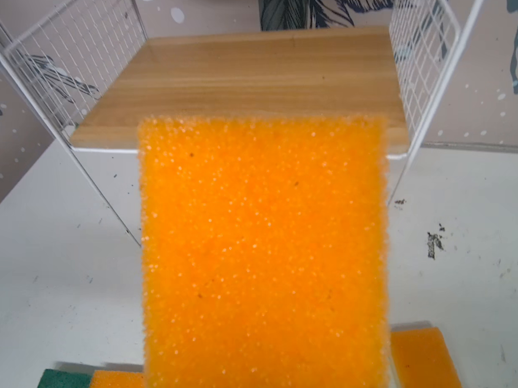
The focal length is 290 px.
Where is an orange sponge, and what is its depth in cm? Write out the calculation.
Location: (262, 258)
Endpoints: (143, 307), (388, 302)
Apparent size = sqrt((388 - 143)^2 + (307 - 302)^2) = 245 px
Physical size ≈ 6.7 cm
Distance from the camera = focal length * physical size / apparent size = 290 * 6.7 / 245 = 7.9 cm
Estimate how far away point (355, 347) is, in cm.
7.7
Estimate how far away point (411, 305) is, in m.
0.405
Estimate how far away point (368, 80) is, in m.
0.258
